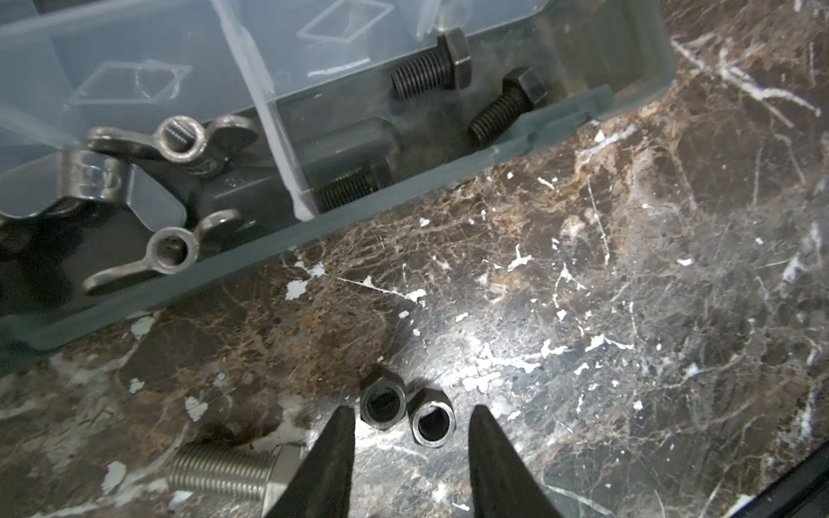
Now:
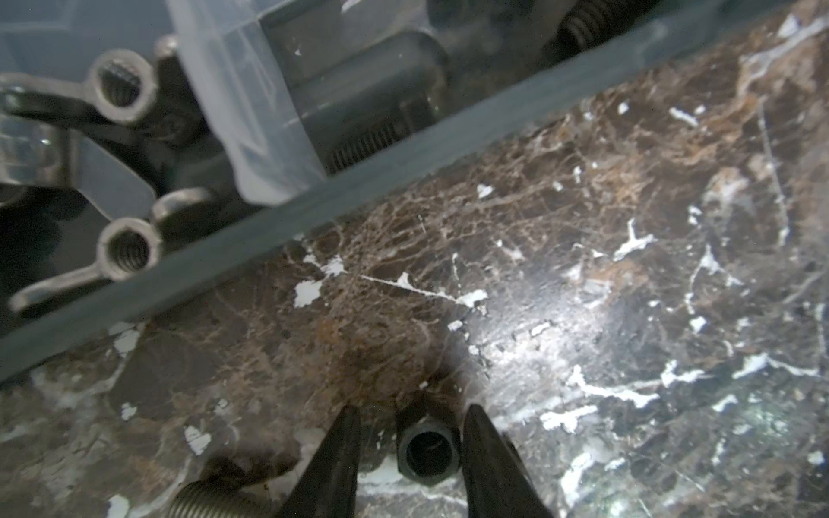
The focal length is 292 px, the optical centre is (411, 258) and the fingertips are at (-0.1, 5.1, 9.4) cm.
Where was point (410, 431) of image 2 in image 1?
[370, 388]
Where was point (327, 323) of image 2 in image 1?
[310, 312]
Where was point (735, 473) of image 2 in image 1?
[591, 418]
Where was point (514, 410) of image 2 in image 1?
[444, 376]
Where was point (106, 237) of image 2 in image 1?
[155, 240]
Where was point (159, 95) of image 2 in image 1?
[207, 146]
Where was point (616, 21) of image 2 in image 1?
[498, 128]
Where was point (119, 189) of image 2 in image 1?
[160, 206]
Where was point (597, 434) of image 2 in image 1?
[501, 393]
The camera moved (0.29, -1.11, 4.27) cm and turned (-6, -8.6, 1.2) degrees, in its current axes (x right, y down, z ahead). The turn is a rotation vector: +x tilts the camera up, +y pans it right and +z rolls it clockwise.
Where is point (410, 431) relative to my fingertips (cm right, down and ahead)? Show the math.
Match in image 1: (370, 388)
Lens distortion: small
Corrected for the turn = (370, 388) rotated by (6, 8.6, -1.2) degrees = (417, 352)
Disparity in y = 352 − 431 = -79 px
Pixels from centre = 352 − 258 = 94 px
Depth = (focal length × move down − pixels from centre × move ahead) / disparity = (292 × (-1.11) − 94 × 4.27) / (-79) = (-324.12 − 401.38) / (-79) = -725.5 / (-79) = 9.2 cm
Right of the camera ≈ 0.0 cm
Down from the camera ≈ 5.1 cm
From the fingertips = (right, down, depth) − fingertips = (0.0, 5.1, 9.2) − (-0.1, 5.1, 9.4) = (0.1, 0.0, -0.2) cm
Would the fingertips close on that exact spot? yes
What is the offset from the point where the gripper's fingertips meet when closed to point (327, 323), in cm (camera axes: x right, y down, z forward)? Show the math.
Match in image 1: (310, 312)
Lens distortion: small
Corrected for the turn = (310, 312) rotated by (6, 8.6, -1.2) degrees = (359, 281)
Disparity in y = 281 − 323 = -42 px
Pixels from centre = 281 − 258 = 23 px
Depth = (focal length × move down − pixels from centre × move ahead) / disparity = (292 × (-1.11) − 23 × 4.27) / (-42) = (-324.12 − 98.21) / (-42) = -422.33 / (-42) = 10.1 cm
Right of the camera = (x − centre x) × depth / focal length = (327 − 411) × 10.1 / 292 = -2.9 cm
Down from the camera = (y − centre y) × depth / focal length = (323 − 258) × 10.1 / 292 = 2.2 cm
From the fingertips = (right, down, depth) − fingertips = (-2.9, 2.2, 10.1) − (-0.1, 5.1, 9.4) = (-2.8, -2.9, 0.7) cm
Would the fingertips close on that exact spot? no
